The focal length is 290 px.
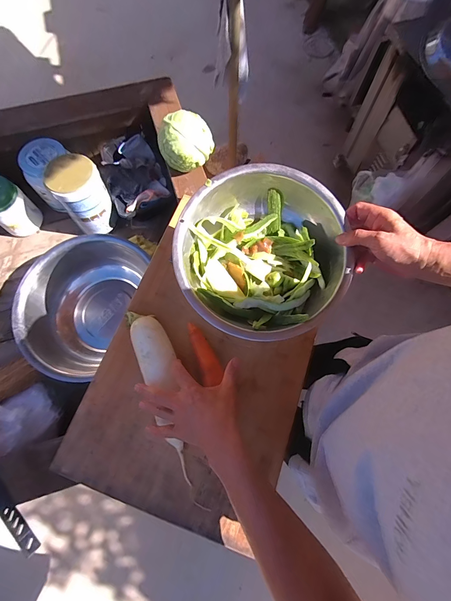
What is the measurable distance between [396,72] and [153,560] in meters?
2.067

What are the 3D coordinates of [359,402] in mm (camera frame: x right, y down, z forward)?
(152, 115, 325)

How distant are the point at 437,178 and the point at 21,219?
4.642 feet

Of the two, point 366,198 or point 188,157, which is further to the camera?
point 366,198

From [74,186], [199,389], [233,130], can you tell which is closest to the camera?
[199,389]

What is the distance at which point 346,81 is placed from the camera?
156.1 cm

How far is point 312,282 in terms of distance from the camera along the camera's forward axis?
43.9cm

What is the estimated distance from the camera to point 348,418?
0.327 metres

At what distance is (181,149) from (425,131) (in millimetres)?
1017

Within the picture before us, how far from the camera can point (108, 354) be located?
1.718ft

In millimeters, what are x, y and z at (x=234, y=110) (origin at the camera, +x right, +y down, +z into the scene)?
(29, -607, 917)

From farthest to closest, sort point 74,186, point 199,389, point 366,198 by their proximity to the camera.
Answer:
1. point 366,198
2. point 74,186
3. point 199,389

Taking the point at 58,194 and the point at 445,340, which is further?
the point at 58,194

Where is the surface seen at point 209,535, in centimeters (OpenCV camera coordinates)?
(-2.4, 35.9, 43.8)

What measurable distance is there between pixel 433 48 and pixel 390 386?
146.3 cm

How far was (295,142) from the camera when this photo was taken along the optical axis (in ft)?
5.819

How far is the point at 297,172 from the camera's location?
16.77 inches

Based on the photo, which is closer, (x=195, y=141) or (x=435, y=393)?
(x=435, y=393)

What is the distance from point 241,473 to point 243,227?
1.148 feet

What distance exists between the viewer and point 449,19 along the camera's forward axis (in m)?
1.086

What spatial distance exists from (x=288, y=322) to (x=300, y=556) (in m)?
0.265

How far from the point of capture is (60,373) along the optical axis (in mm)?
616

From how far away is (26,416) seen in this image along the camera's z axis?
63.1 centimetres
